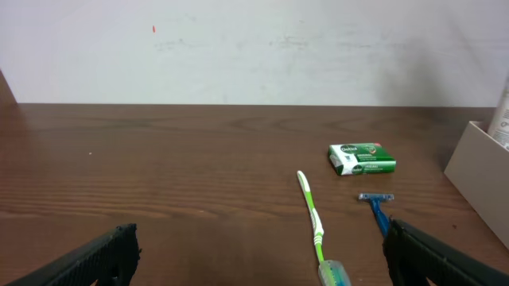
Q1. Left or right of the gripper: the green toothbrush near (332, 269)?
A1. Pretty sure it's right.

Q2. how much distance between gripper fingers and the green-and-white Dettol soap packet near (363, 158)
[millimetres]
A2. It measures 332 mm.

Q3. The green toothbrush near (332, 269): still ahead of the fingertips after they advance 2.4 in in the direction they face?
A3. Yep

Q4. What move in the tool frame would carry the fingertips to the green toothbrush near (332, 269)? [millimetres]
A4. The gripper should go 75 mm right, 148 mm down and 99 mm forward.

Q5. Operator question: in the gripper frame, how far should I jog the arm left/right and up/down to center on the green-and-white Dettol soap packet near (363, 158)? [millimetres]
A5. Go 159 mm right and 118 mm down.

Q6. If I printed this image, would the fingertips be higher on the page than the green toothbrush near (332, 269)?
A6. Yep.

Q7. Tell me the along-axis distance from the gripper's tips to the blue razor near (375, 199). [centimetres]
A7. I'd say 20.2 cm.

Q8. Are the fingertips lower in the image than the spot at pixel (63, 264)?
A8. Nope.

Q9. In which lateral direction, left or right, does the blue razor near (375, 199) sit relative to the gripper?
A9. Easy: right.

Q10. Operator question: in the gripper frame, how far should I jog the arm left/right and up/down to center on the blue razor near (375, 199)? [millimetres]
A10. The alignment correction needed for the blue razor near (375, 199) in the gripper's frame is 157 mm right and 142 mm down.

